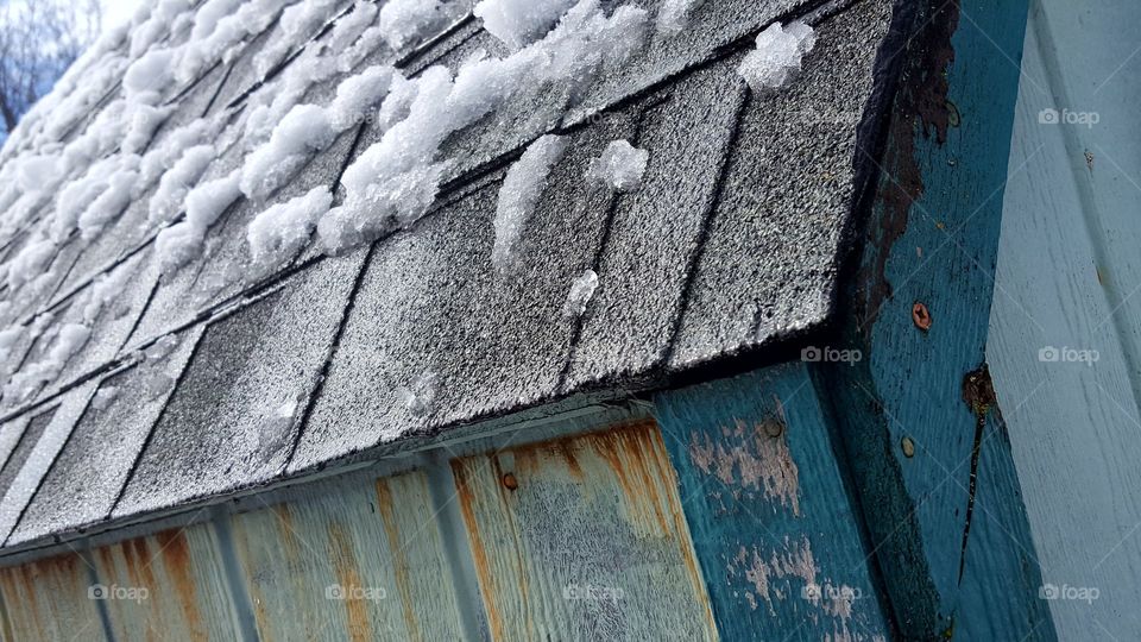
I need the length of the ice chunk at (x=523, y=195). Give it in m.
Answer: about 0.051m
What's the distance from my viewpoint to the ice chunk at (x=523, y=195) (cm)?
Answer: about 52.3cm
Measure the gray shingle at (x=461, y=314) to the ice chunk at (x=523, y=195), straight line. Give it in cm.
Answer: about 4.9cm
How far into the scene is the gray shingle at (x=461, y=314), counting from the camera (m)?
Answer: about 0.517m
